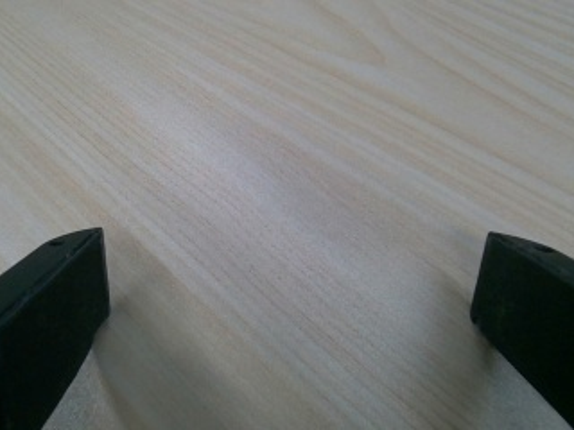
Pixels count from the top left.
Give the 3D distance separating pixel column 131, row 301 and pixel column 2, row 183. Answer in cm. Just about 5.6 centimetres.
Which one is farther, camera-wise: pixel column 551, row 51 or pixel column 250, row 92? Farther: pixel column 551, row 51
Range to pixel column 214, row 375? Answer in cm. 9.0 centimetres from the camera.
